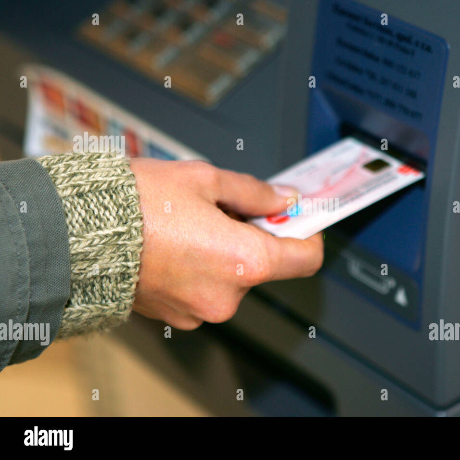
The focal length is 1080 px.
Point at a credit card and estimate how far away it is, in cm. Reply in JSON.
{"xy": [335, 187], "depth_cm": 51.1}
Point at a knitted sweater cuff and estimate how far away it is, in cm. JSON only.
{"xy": [99, 237], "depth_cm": 47.3}
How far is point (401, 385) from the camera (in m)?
0.540
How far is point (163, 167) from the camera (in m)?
0.500
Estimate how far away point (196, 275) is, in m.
0.496
